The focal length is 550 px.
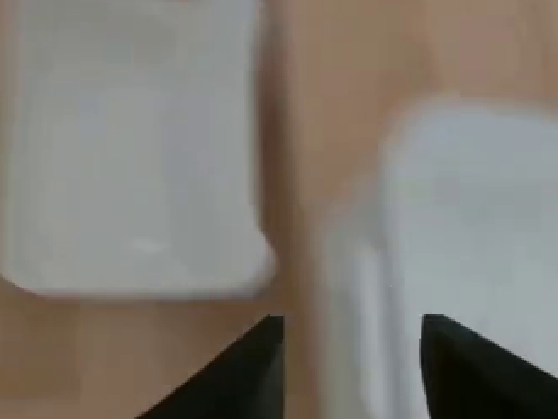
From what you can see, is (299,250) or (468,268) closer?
(468,268)

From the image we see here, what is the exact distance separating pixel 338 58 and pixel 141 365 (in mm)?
218

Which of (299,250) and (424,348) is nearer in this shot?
(424,348)

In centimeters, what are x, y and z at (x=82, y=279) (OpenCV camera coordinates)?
(-12.3, 4.4, 34.5)

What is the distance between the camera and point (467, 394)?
0.262ft

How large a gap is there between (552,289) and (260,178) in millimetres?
212

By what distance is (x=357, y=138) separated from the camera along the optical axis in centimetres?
25.4

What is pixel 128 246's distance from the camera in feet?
1.177

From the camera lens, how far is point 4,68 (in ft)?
1.202

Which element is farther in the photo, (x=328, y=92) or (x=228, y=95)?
(x=228, y=95)

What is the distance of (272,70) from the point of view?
1.390 feet

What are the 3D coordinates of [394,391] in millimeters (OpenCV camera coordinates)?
(47, 74, 219)

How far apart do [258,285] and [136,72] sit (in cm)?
17.2

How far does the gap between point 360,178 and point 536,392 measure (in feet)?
0.604

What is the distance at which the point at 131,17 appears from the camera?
1.319ft

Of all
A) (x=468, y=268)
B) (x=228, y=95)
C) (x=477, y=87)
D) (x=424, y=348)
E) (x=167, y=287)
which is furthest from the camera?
(x=228, y=95)

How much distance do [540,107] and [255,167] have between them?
0.192 meters

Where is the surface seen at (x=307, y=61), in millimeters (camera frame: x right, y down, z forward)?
(14, -68, 258)

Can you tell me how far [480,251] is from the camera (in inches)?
9.53

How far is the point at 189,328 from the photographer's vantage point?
35.6cm

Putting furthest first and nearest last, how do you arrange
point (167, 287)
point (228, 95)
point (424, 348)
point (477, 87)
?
point (228, 95), point (167, 287), point (477, 87), point (424, 348)

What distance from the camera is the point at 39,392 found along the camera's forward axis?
0.321 m

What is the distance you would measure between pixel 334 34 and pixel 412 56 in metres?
0.042
